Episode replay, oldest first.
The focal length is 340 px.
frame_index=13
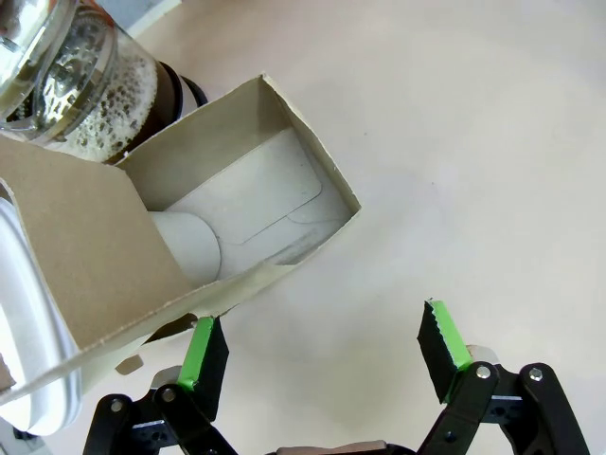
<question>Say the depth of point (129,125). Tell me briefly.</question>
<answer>Maybe 0.173 m.</answer>
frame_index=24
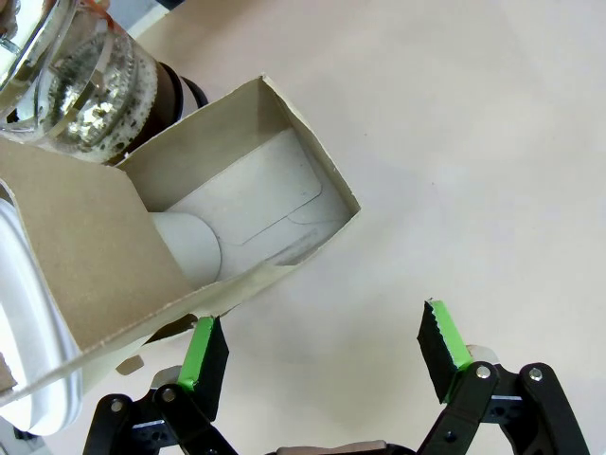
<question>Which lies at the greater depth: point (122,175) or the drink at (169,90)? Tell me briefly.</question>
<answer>The drink at (169,90) sits farther back.</answer>
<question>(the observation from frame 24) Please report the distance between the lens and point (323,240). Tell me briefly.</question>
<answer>It's 0.244 m away.</answer>
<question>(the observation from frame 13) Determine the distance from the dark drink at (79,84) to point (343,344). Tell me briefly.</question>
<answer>My estimate is 0.232 m.</answer>
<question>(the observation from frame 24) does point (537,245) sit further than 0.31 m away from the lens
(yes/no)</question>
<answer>No.</answer>
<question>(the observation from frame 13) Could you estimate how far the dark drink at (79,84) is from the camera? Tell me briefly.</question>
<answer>0.133 m.</answer>
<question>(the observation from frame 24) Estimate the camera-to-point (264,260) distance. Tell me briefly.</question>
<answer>Close to 0.249 m.</answer>
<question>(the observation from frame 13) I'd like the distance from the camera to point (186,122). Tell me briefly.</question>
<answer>0.169 m, roughly.</answer>
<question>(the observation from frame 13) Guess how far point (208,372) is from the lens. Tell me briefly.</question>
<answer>Point (208,372) sits about 0.105 m away.</answer>
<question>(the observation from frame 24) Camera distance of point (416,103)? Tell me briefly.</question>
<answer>The depth is 0.238 m.</answer>
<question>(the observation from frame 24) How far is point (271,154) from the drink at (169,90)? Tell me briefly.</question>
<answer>It's about 0.089 m.</answer>
